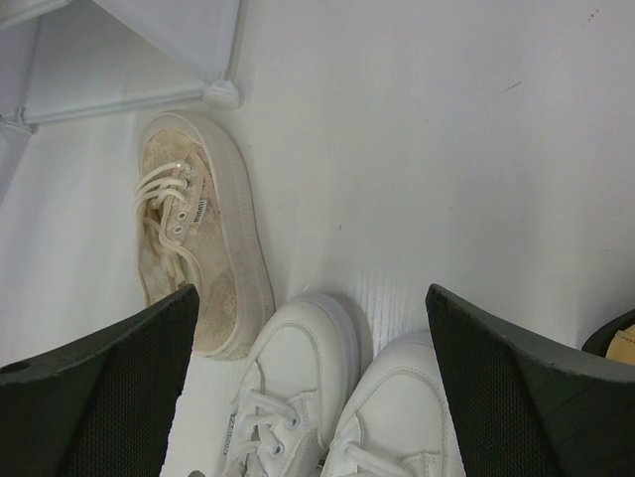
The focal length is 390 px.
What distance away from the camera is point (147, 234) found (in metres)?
0.329

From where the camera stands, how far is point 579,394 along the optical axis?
0.063 meters

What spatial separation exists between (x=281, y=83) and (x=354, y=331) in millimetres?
242

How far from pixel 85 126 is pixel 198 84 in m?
0.215

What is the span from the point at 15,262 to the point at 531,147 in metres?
0.656

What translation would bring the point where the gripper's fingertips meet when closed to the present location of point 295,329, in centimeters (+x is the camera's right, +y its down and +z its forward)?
(-1.2, 4.2, 12.2)

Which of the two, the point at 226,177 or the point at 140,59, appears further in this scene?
the point at 140,59

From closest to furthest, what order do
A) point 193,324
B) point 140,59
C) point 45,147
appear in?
point 193,324 → point 140,59 → point 45,147

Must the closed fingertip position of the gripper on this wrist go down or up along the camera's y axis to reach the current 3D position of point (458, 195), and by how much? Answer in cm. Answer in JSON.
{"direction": "up", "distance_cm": 5.3}

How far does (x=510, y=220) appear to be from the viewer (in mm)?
260

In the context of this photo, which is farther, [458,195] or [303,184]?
[303,184]

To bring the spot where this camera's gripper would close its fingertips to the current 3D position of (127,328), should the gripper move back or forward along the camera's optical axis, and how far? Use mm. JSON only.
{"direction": "back", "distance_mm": 47}

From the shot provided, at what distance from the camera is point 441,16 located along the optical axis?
12.15 inches

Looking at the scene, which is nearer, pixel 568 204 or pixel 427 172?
pixel 568 204

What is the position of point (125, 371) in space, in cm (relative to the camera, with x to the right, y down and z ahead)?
(-4.6, 3.2, 9.2)

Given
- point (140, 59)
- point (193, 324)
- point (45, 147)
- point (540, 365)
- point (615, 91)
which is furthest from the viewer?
point (45, 147)

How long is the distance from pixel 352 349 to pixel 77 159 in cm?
46.4

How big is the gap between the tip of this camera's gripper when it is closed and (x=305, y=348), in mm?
127

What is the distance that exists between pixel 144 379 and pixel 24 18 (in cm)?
36.4

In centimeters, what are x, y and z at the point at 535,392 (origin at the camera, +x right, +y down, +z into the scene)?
(4.3, 3.0, 7.5)

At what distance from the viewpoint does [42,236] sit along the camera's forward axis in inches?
20.94

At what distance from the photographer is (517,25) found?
0.918 ft

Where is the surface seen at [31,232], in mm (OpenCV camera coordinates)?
(-405, -11, 546)

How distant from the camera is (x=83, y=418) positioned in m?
0.076

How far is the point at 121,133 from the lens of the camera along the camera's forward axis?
482mm

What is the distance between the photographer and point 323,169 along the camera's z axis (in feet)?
1.100

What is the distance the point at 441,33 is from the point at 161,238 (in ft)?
0.916
